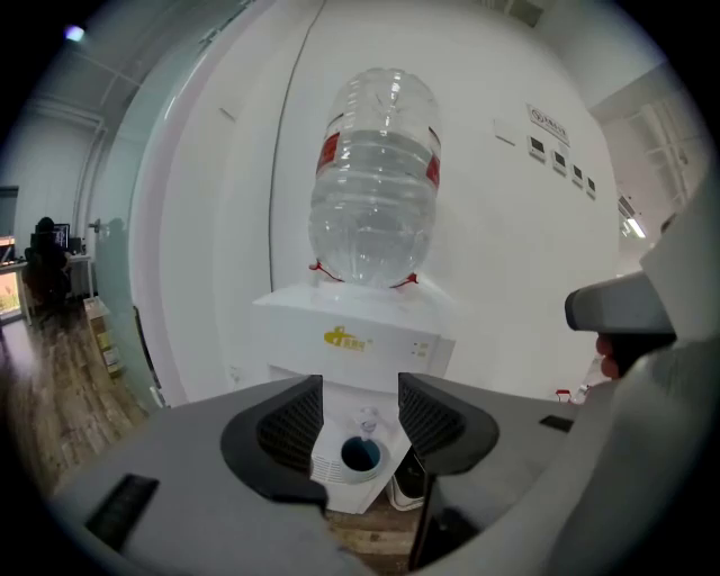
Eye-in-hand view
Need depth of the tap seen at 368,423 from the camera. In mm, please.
It's roughly 227mm from the lens.
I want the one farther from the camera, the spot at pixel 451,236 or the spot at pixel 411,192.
The spot at pixel 451,236, I'd say.
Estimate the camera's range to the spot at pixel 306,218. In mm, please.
It's roughly 456mm from the lens.
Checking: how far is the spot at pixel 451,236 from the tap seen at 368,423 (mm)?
About 500mm apart.
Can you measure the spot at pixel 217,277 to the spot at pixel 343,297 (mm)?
Looks like 549mm.
